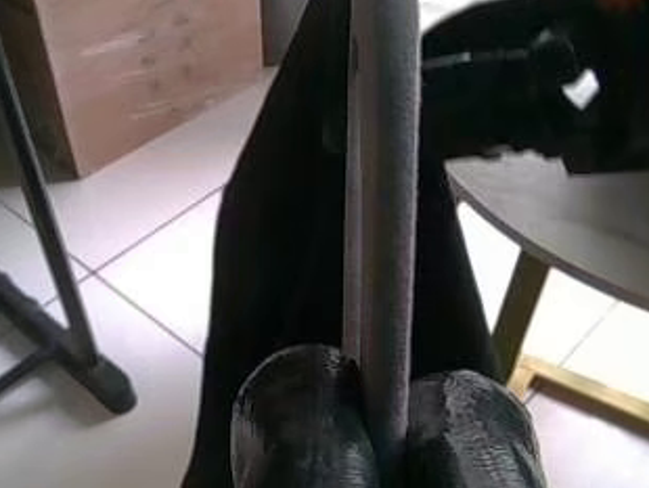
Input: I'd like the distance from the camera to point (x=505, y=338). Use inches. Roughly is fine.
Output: Around 30 in
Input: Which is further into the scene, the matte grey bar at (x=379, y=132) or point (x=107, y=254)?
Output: Point (x=107, y=254)
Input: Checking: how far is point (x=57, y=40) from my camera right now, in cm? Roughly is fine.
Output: Around 103 cm
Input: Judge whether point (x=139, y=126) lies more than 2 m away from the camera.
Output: No
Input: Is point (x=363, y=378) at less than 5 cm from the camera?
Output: No
